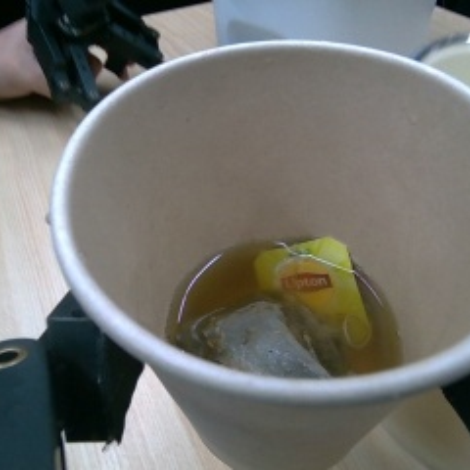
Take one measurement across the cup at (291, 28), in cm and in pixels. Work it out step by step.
Real span ≈ 18.2 cm
Opposite edges: (216, 28), (427, 28)
Span in pixels = 427 − 216 = 211 px
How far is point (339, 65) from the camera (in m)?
0.085
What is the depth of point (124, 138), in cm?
7.7
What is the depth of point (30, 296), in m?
0.258
